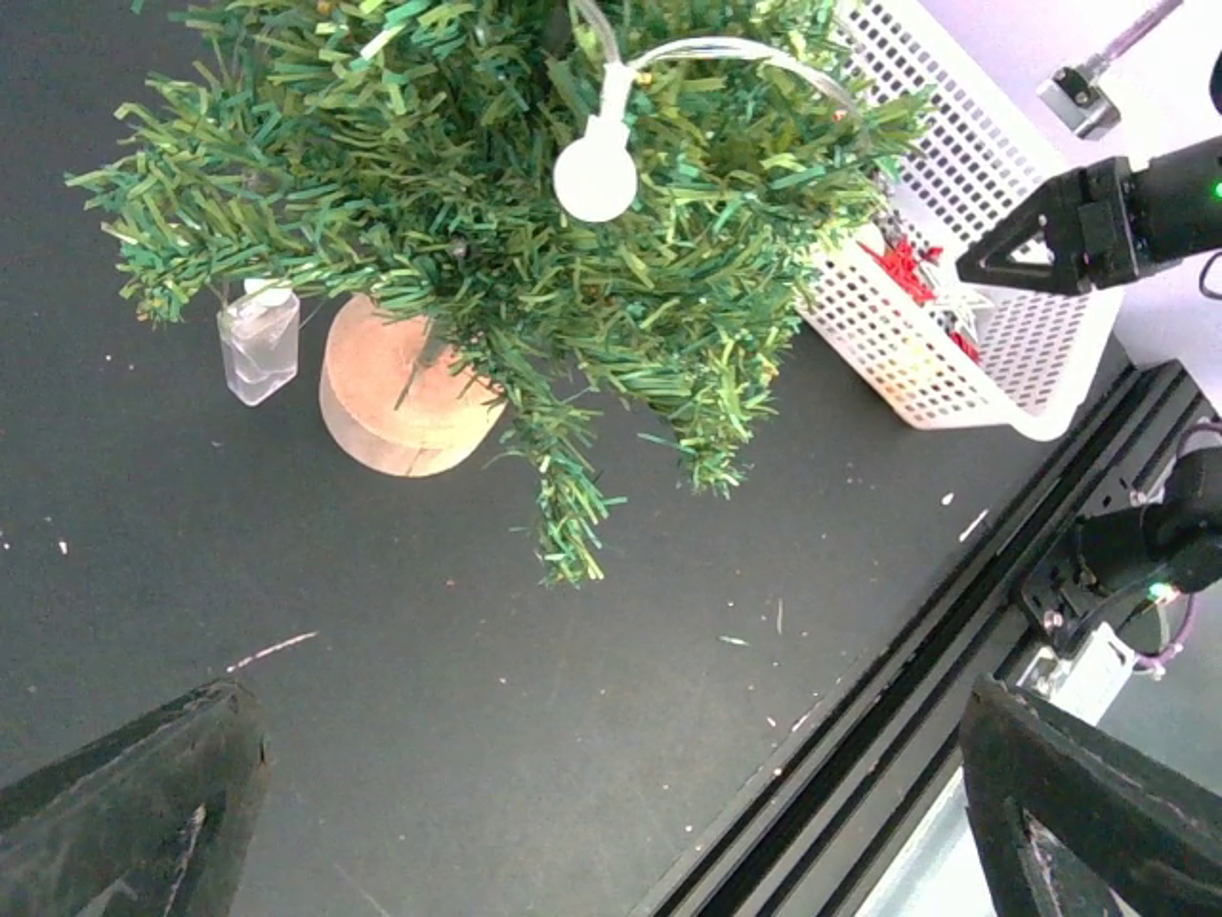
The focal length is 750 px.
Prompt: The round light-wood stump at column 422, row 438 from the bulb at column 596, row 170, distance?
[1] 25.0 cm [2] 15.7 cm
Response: 1

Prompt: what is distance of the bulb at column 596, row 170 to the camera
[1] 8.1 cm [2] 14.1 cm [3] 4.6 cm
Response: 2

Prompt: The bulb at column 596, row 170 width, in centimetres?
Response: 1.5 cm

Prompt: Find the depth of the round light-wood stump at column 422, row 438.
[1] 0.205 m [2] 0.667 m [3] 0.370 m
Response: 3

